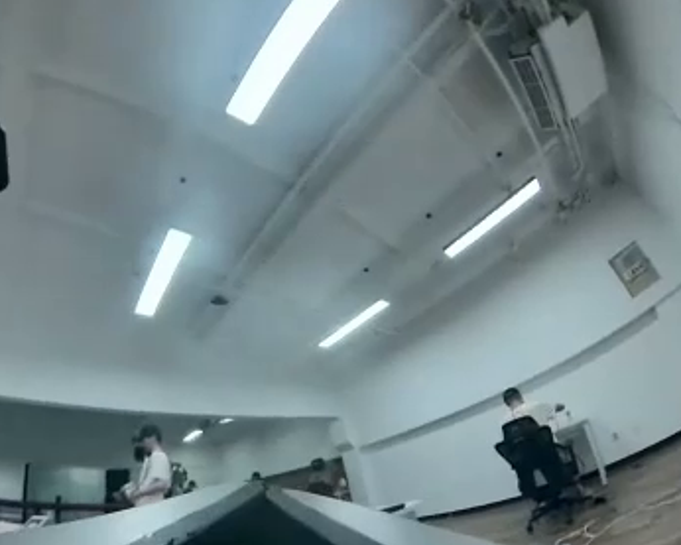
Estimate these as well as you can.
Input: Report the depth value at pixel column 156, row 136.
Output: About 2.611m.
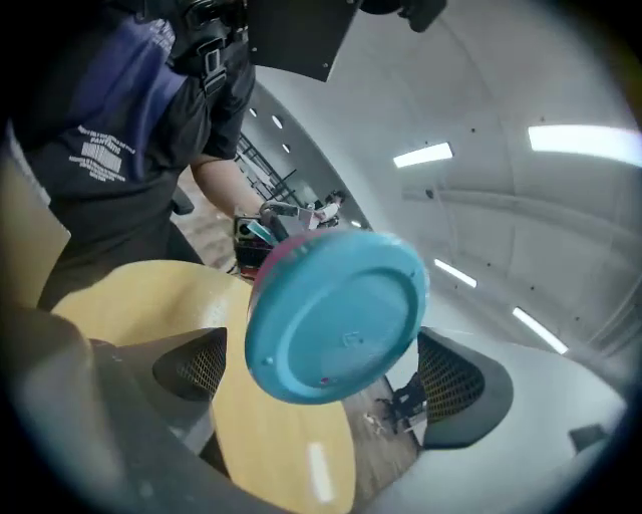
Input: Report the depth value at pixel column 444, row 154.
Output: About 1.582m.
